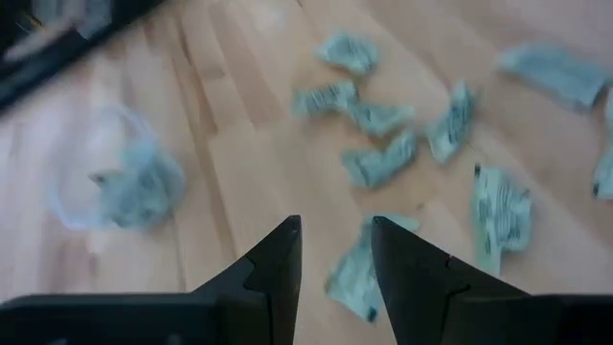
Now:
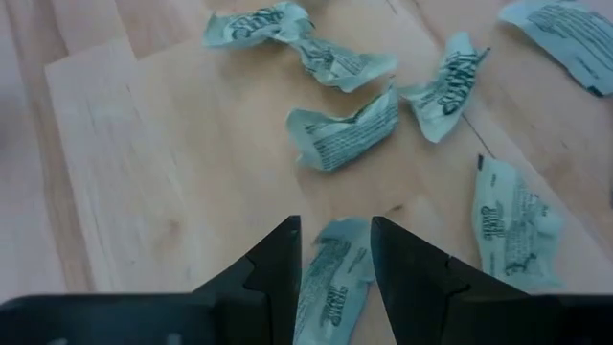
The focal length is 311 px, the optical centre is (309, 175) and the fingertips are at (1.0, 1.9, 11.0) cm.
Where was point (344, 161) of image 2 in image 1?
[380, 180]
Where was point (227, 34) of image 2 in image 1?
[305, 109]
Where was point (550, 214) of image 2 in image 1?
[523, 201]
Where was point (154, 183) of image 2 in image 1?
[266, 202]
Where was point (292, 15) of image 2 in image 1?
[345, 92]
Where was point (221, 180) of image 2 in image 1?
[304, 199]
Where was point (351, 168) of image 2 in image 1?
[386, 184]
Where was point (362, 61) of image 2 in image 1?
[390, 113]
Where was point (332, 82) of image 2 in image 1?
[370, 130]
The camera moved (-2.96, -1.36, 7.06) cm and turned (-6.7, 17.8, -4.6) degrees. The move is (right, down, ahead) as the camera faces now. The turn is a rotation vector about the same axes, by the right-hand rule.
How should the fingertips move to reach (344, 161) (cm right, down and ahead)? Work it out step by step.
Match in image 1: (380, 180)
Lens distortion: small
Without the rotation = (380, 180) rotated by (6.7, -17.8, 4.6) degrees = (283, 145)
Parallax in x = 283 - 344 = -61 px
Pixels from centre = 283 - 309 = -26 px
Depth = (focal length · move right - pixels from centre · move ahead) / parallax = (311 · (-2.96) - (-26) · 7.06) / (-61) = (-920.56 - (-183.56)) / (-61) = -737 / (-61) = 12.1 cm
Right of the camera = (x - centre x) · depth / focal length = (344 - 309) · 12.1 / 311 = 1.4 cm
Down from the camera = (y - centre y) · depth / focal length = (161 - 175) · 12.1 / 311 = -0.5 cm
Offset = (right, down, depth) - fingertips = (1.4, -0.5, 12.1) - (1.0, 1.9, 11.0) = (0.4, -2.4, 1.1) cm
Would closing now pinch that exact spot? no
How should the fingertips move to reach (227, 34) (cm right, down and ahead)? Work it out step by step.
Match in image 1: (305, 109)
Lens distortion: small
Without the rotation = (305, 109) rotated by (6.7, -17.8, 4.6) degrees = (210, 61)
Parallax in y = 61 - 34 = 27 px
Pixels from centre = 61 - 175 = -114 px
Depth = (focal length · move down - pixels from centre · move ahead) / parallax = (311 · (-1.36) - (-114) · 7.06) / 27 = (-422.96 - (-804.84)) / 27 = 381.88 / 27 = 14.1 cm
Right of the camera = (x - centre x) · depth / focal length = (227 - 309) · 14.1 / 311 = -3.7 cm
Down from the camera = (y - centre y) · depth / focal length = (34 - 175) · 14.1 / 311 = -6.4 cm
Offset = (right, down, depth) - fingertips = (-3.7, -6.4, 14.1) - (1.0, 1.9, 11.0) = (-4.7, -8.3, 3.1) cm
Would closing now pinch that exact spot? no
